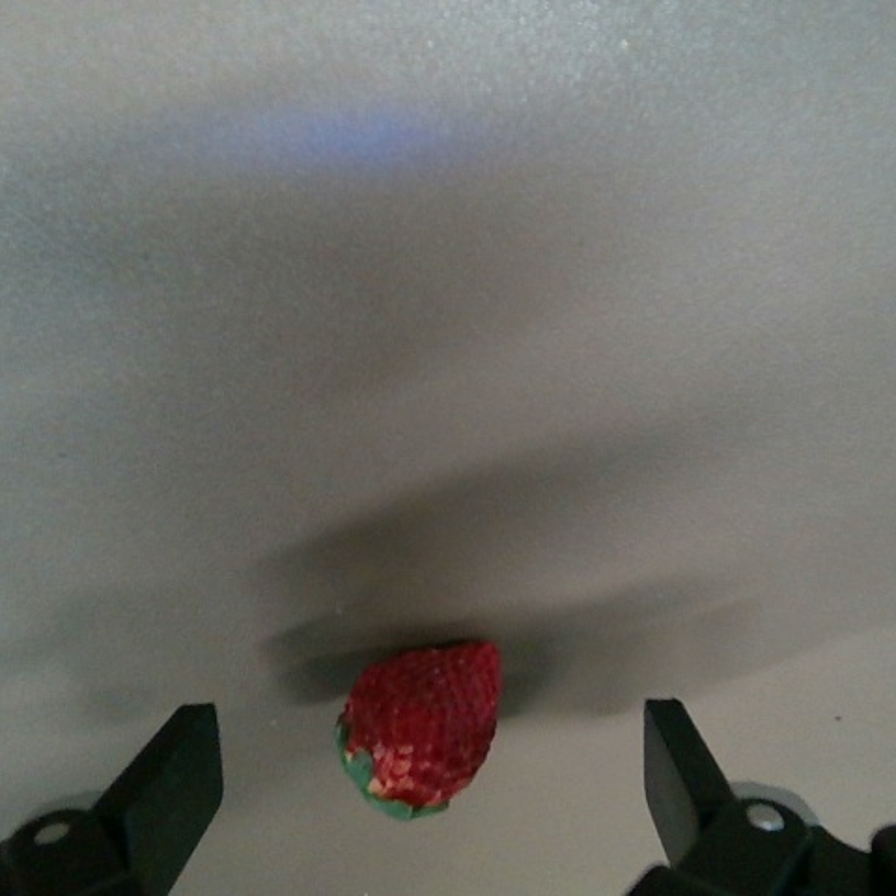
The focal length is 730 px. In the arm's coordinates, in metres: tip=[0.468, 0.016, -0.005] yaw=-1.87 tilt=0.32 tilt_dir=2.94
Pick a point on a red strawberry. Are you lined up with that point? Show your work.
Red strawberry: at (415, 728)
Spot straight below the gripper: (433, 713)
Gap right in the picture ≈ -0.003 m
Gap up in the picture ≈ 0.012 m, after correcting for the viewing angle (in raw pixels, the point is below the landing spot)
Picture right, in the arm's axes = (cos(yaw), sin(yaw)) = (cos(-1.87), sin(-1.87)) = (-0.295, -0.956)
Picture up, in the arm's axes = (-sin(yaw), cos(yaw)) = (0.956, -0.295)
Move = gap right * picture right + gap up * picture up = -0.003 * (-0.295, -0.956) + 0.012 * (0.956, -0.295) = (0.012, -0.001) m
Target = tip + move = (0.468, 0.016) + (0.012, -0.001) = (0.480, 0.015) m
Length of the move = sqrt(0.012^2 + (-0.001)^2) = 0.012 m
Lined up (within 0.02 m)? 0.012 < 0.02, so yes
